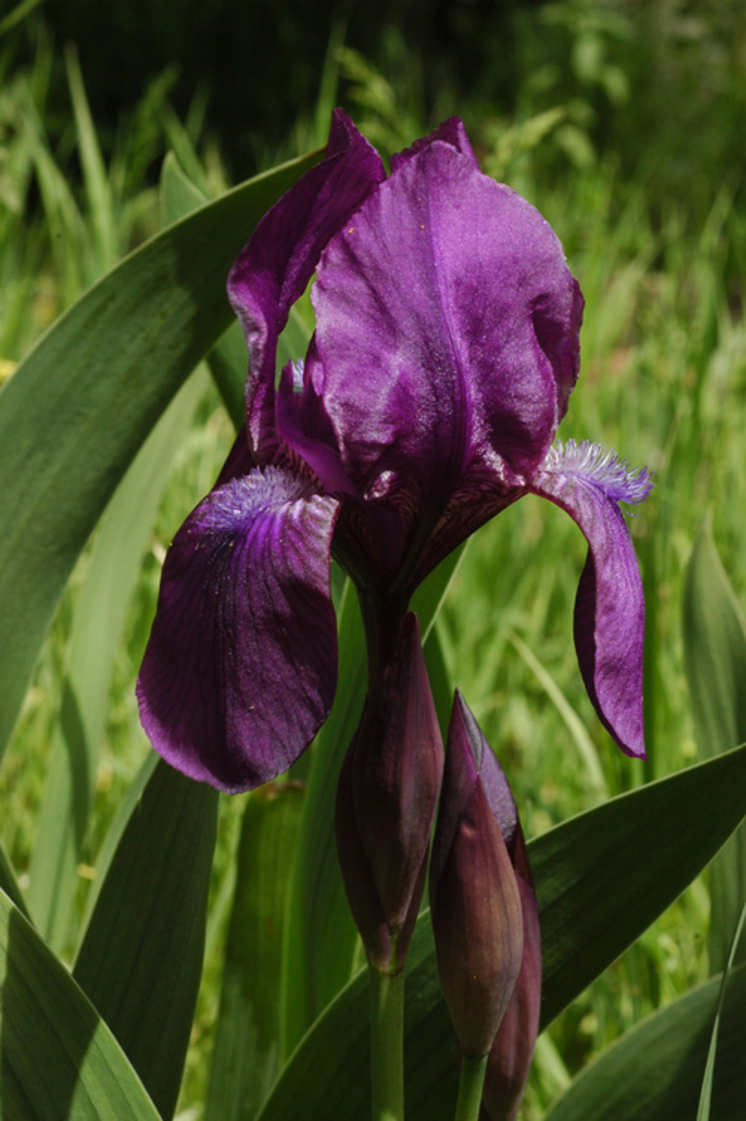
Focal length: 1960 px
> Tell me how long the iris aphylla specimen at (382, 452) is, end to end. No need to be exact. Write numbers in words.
four inches
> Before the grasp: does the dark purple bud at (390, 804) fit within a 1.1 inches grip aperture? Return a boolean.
true
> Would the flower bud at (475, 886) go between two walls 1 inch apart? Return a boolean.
true
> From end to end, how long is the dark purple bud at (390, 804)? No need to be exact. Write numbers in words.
two inches
